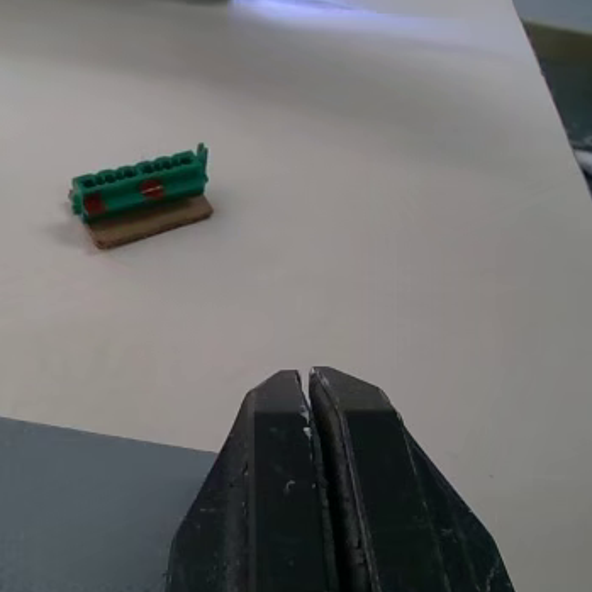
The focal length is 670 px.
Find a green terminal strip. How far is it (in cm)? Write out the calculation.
Pixel: (107, 194)
Edge pixels: (72, 203), (205, 168)
Size in the image = sqrt((205 - 72)**2 + (203 - 168)**2) = 138 px
Physical size ~ 4.2 cm
Depth = focal length * physical size / size in the image = 670 * 4.2 / 138 = 20.4 cm
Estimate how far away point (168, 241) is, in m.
0.202
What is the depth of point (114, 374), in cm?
16.7
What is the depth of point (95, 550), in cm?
8.5
